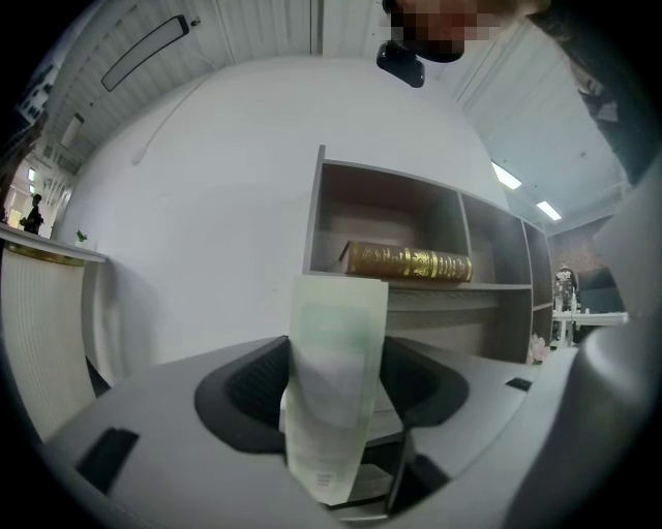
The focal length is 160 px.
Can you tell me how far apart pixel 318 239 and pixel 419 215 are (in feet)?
0.969

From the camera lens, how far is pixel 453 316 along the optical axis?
360mm

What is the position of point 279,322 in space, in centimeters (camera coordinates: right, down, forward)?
(-12.6, 14.0, 34.5)

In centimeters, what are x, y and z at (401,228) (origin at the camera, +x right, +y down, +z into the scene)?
(18.4, -9.4, 39.4)

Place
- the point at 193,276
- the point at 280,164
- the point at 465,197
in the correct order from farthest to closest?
the point at 280,164 > the point at 193,276 > the point at 465,197

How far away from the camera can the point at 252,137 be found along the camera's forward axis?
1.434 ft

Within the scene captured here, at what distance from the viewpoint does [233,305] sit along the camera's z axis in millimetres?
344

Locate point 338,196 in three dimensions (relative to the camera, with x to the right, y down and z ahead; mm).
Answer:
(14, -166, 367)

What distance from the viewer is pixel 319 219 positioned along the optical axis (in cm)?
34.8

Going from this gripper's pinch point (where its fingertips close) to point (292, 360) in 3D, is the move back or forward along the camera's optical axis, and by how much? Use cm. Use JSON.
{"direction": "back", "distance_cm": 2.8}

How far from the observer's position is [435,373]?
4.5 centimetres

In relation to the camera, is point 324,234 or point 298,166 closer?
point 324,234

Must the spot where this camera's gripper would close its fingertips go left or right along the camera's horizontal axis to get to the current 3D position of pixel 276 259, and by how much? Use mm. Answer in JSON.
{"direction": "left", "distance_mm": 146}

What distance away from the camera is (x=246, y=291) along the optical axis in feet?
1.154

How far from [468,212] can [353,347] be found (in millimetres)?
487

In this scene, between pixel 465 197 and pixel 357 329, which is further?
pixel 465 197

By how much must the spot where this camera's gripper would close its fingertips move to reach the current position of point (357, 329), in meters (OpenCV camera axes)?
(0.005, -0.018, -0.030)

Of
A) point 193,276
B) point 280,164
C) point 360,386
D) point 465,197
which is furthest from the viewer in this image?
point 280,164

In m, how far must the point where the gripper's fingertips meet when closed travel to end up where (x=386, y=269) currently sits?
0.128

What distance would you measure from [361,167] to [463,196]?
0.836 ft

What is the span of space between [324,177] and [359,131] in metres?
0.363

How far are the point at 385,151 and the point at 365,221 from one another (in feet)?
0.984

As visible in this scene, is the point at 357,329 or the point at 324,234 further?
the point at 324,234

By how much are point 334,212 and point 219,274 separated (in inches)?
13.39

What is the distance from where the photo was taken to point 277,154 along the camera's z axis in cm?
42.6

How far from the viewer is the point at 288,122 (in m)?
0.458

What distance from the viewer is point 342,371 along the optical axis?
2.87 inches
